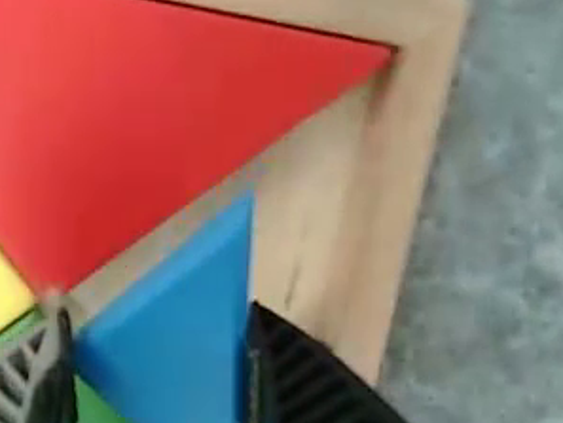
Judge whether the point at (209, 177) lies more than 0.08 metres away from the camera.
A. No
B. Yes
B
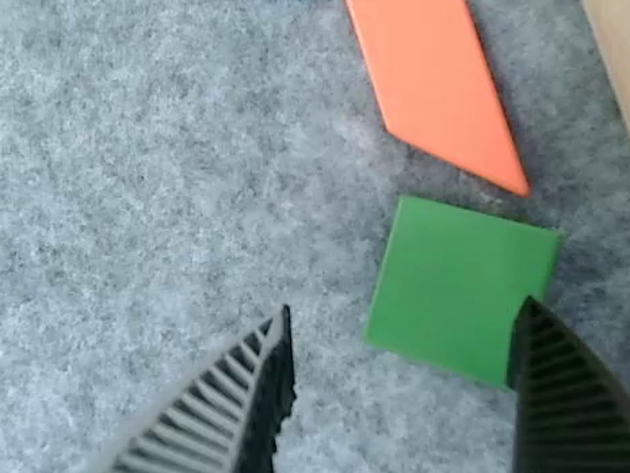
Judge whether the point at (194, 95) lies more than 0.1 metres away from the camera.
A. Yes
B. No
A
